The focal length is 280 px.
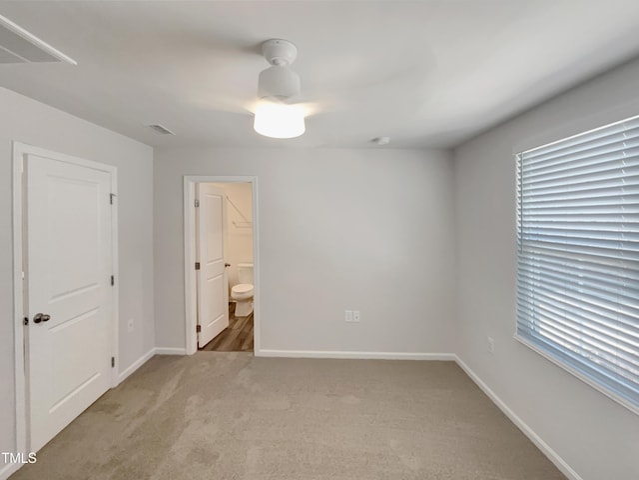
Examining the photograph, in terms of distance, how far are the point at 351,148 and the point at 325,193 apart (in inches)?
22.7

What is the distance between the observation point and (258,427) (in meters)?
2.13

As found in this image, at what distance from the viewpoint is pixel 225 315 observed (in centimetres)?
403

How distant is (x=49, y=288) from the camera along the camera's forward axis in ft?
6.61

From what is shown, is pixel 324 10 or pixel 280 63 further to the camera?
pixel 280 63

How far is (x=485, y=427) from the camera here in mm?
2131

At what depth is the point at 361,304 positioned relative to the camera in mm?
3262

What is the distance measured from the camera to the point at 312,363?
3.13 meters

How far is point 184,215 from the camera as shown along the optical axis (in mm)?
3229

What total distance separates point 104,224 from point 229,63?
1.98 metres

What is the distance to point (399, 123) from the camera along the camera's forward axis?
2.37 meters

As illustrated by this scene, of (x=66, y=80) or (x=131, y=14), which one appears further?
(x=66, y=80)

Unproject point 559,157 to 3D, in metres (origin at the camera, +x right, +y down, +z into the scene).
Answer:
(1.52, -0.52, 1.80)

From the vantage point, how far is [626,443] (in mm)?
1404

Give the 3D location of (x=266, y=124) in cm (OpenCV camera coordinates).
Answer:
(-31, -66, 162)

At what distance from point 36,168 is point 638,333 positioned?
142 inches

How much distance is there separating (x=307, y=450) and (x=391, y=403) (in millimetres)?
868

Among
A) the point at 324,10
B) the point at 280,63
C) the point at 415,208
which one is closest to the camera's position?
the point at 324,10

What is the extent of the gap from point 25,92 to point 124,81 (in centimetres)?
74

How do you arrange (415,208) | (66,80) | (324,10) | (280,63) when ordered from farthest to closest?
(415,208)
(66,80)
(280,63)
(324,10)

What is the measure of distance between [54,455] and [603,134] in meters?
3.86

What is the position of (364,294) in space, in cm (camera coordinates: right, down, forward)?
(52, 63, 326)

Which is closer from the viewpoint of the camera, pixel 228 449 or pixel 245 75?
pixel 245 75
